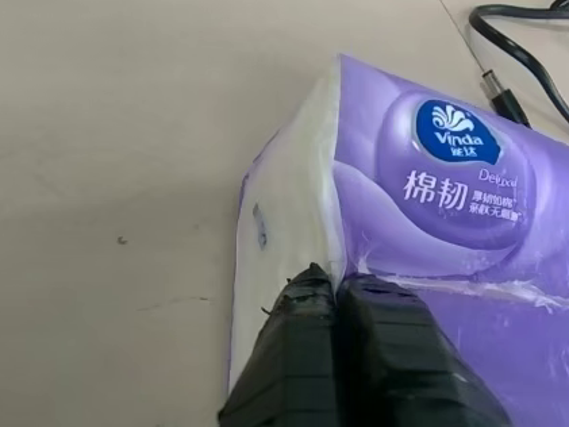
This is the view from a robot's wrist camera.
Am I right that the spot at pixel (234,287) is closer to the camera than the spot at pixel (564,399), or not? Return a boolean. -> False
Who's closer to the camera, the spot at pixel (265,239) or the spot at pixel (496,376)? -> The spot at pixel (496,376).
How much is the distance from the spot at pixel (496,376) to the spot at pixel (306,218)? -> 5.0 centimetres.
